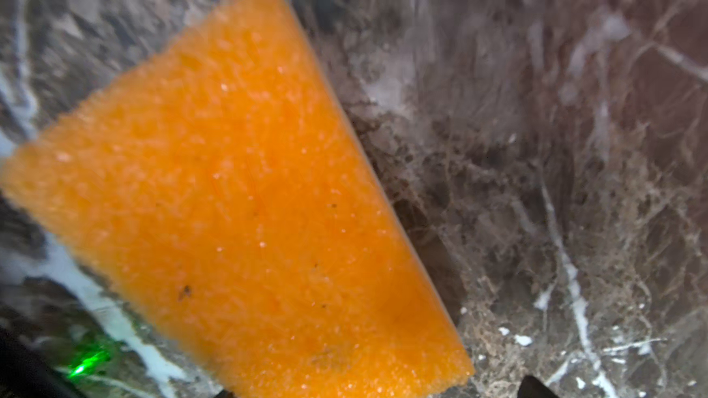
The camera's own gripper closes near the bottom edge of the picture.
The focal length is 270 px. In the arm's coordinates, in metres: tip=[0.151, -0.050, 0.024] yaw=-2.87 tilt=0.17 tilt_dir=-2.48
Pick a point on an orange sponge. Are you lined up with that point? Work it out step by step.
Orange sponge: pixel (201, 181)
Going straight down, the gripper lands at: (378, 393)
Error right in the picture ≈ -0.040 m
Error up in the picture ≈ 0.070 m
Picture right, in the arm's axes = (cos(yaw), sin(yaw)) = (cos(-2.87), sin(-2.87)) = (-0.963, -0.268)
Picture up, in the arm's axes = (-sin(yaw), cos(yaw)) = (0.268, -0.963)
Move = error right * picture right + error up * picture up = -0.040 * (-0.963, -0.268) + 0.070 * (0.268, -0.963) = (0.057, -0.057) m
New position = tip + move = (0.151, -0.050) + (0.057, -0.057) = (0.208, -0.107) m
Length of the move = sqrt(0.057^2 + (-0.057)^2) = 0.081 m
Lined up (within 0.02 m)? 0.081 >= 0.02, so no
